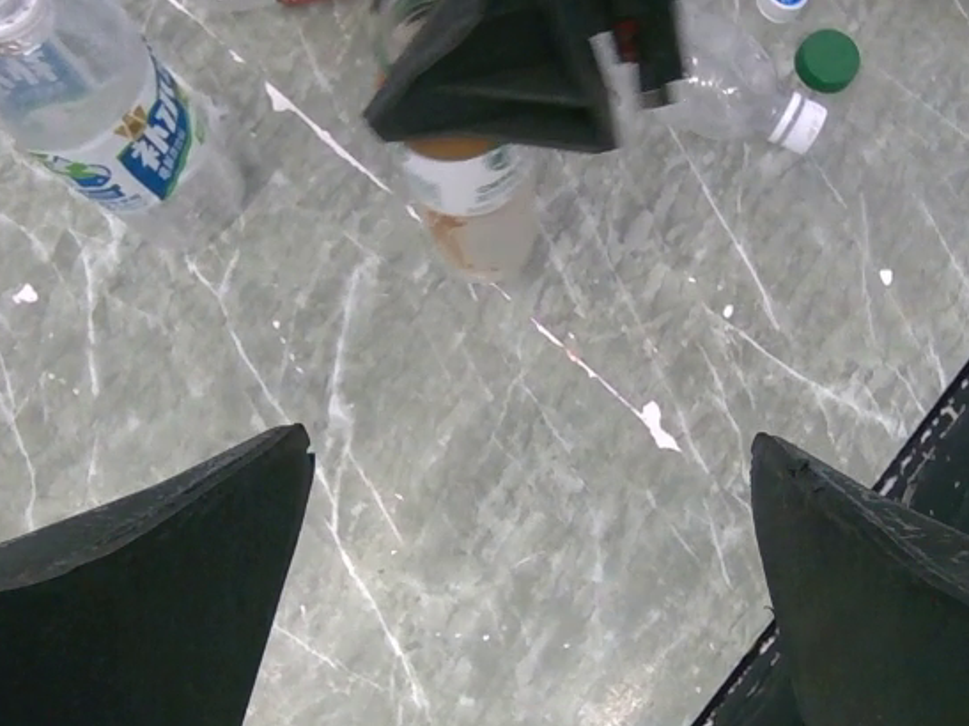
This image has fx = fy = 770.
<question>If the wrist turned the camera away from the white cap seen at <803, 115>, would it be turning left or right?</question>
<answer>Left</answer>
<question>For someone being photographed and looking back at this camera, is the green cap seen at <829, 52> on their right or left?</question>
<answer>Left</answer>
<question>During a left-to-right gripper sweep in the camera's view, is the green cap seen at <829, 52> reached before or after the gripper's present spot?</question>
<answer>After</answer>
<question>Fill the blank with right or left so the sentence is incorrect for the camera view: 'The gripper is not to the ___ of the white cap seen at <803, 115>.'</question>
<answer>Left</answer>
